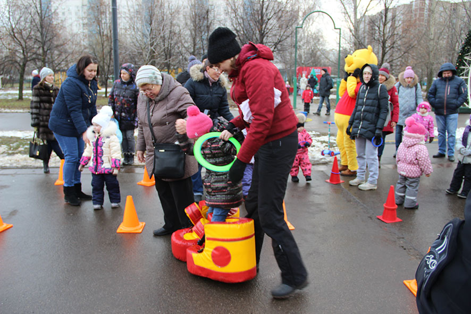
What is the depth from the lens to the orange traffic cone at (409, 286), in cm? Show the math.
Edges: (414, 278), (414, 296)
Real span parallel to the image plane ≈ 15.3 cm
Span in pixels = 296 - 278 = 18 px
Focal length ≈ 360 px
Depth = focal length * real span / span in pixels = 360 * 15.3 / 18 = 306.0 cm
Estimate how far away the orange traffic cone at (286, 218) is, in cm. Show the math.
Edges: (282, 202), (293, 230)
Real span parallel to the image plane ≈ 36.1 cm
Span in pixels = sqrt((293 - 282)^2 + (230 - 202)^2) = 30 px
Depth = focal length * real span / span in pixels = 360 * 36.1 / 30 = 433.2 cm
